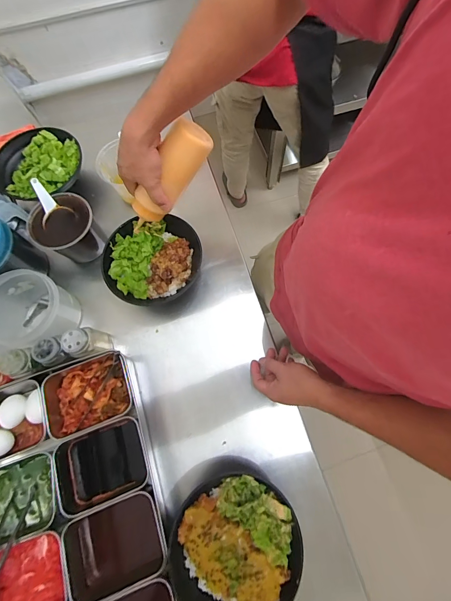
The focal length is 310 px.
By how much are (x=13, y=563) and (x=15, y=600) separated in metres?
0.053

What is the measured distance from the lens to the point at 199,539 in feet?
1.551

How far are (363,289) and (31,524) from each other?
0.587 meters

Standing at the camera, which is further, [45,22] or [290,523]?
[45,22]

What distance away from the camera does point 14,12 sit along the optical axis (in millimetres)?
1061

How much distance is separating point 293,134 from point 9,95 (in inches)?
55.07

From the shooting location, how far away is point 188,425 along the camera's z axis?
1160 millimetres

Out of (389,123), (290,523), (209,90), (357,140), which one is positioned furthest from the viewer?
(290,523)

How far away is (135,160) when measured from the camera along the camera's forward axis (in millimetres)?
418

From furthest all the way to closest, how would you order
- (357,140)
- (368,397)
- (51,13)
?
(51,13) → (368,397) → (357,140)

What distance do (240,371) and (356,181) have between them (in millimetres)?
1052

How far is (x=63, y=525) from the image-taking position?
0.505 meters

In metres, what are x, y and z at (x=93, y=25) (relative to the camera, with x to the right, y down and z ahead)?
(-0.521, -1.097, 1.146)

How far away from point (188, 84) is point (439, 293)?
356 mm

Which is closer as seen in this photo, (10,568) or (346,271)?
(346,271)

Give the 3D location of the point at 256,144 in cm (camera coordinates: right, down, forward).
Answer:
(15.3, -74.8, 137.0)

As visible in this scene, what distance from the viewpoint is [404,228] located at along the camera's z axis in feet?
0.708

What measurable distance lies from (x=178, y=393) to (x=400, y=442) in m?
0.915

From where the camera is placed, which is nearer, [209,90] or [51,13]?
[209,90]

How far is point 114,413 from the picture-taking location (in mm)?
553

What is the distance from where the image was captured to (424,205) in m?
0.197

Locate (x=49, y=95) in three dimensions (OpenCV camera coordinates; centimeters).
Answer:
(-78.1, -92.8, 134.4)

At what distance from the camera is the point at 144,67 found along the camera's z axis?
1.352m
